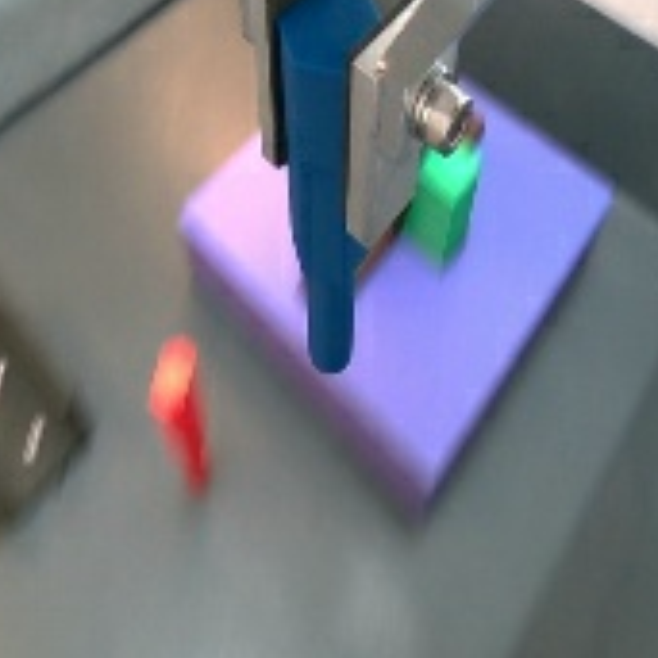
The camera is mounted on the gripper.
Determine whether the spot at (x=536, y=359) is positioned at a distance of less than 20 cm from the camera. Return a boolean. false
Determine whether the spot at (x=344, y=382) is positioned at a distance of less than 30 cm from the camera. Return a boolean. false
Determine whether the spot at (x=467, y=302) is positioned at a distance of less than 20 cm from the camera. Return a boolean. false
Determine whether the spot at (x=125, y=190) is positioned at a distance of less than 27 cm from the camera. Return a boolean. false
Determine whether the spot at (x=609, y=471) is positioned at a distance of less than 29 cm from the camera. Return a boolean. false
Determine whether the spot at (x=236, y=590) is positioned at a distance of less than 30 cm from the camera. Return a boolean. false
